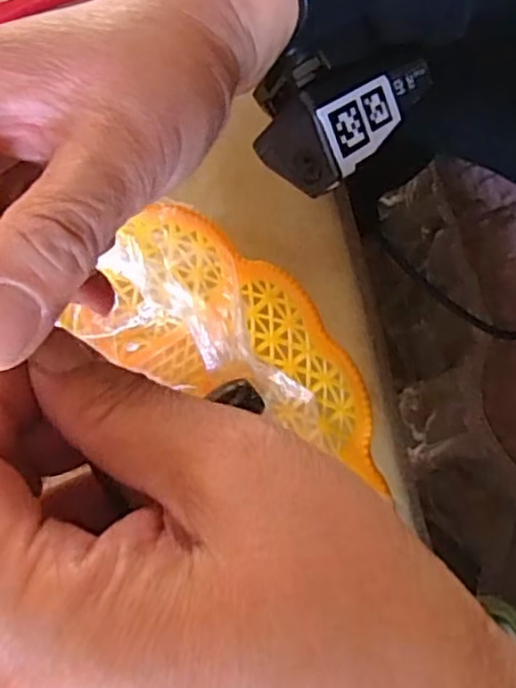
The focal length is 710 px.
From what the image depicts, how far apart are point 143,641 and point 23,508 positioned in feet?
0.106

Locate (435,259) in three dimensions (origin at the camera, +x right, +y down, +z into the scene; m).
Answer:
(0.159, -0.083, 0.661)

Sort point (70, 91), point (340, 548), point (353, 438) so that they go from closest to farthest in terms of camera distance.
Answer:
point (340, 548), point (70, 91), point (353, 438)

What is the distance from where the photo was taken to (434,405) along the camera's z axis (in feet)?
1.976

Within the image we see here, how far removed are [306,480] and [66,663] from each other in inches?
1.98

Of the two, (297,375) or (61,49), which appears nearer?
(61,49)

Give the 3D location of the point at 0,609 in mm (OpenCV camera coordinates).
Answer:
(-43, 42, 126)

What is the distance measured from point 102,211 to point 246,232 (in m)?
0.162

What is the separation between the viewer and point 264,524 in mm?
135

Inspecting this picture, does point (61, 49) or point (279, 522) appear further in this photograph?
point (61, 49)

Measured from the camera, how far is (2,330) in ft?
0.451

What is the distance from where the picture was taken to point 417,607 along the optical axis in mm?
135

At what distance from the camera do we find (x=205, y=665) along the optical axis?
4.88 inches

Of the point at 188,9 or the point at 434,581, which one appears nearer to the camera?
the point at 434,581

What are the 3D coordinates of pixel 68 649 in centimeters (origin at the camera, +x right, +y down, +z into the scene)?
(-3.1, 4.6, 12.2)

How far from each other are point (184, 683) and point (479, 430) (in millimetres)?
454

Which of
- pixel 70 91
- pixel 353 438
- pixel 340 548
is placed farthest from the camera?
pixel 353 438

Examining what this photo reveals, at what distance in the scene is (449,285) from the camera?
2.101 ft

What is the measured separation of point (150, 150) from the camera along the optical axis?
0.521 feet

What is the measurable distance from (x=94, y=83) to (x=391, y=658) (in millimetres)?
128

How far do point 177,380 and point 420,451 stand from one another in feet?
1.204

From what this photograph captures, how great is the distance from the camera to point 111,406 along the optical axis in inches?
6.10

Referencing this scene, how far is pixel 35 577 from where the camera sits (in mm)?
128
